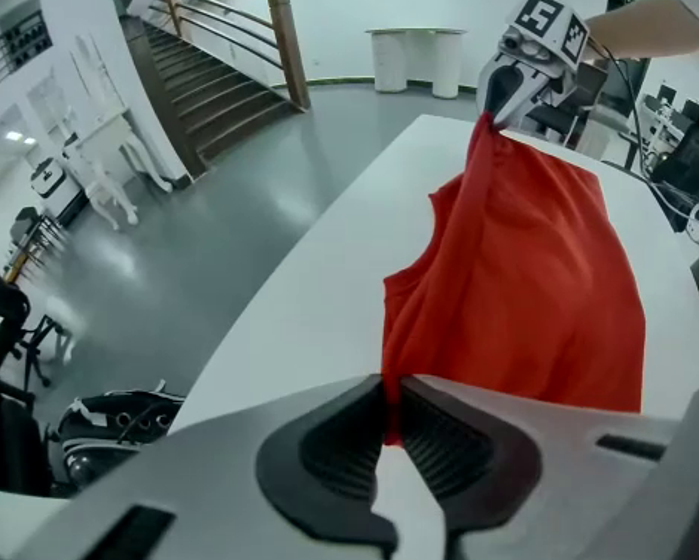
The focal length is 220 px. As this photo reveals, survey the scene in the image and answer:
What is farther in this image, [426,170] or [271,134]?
[271,134]

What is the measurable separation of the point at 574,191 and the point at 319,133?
1.964 meters

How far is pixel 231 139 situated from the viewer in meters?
1.750

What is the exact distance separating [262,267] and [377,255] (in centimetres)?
87.5

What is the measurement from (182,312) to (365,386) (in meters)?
1.153

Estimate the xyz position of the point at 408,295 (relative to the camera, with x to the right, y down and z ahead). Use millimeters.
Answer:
(51, 14, 193)

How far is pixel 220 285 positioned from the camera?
0.987m

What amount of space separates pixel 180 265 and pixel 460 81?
323.4 centimetres

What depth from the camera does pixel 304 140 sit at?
1653 mm

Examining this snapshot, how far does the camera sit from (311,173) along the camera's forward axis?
4.502 feet

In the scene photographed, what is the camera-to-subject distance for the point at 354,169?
134.2 cm

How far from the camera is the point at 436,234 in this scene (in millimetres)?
222

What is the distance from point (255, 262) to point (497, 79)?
3.475 ft

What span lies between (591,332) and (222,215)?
1571mm

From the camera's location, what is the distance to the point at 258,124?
1888 millimetres

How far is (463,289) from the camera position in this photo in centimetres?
16.3

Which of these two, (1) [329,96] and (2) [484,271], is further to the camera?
(1) [329,96]

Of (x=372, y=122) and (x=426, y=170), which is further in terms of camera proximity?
(x=372, y=122)

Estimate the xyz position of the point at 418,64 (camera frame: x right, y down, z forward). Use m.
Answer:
(0.728, -2.613, 1.964)

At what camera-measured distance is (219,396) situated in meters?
0.184

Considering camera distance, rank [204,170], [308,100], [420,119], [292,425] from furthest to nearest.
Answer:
[308,100] > [204,170] > [420,119] > [292,425]

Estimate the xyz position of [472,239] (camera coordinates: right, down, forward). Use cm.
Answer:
(10.7, -3.6, 17.7)

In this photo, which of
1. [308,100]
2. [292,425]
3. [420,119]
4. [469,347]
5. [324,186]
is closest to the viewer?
[292,425]
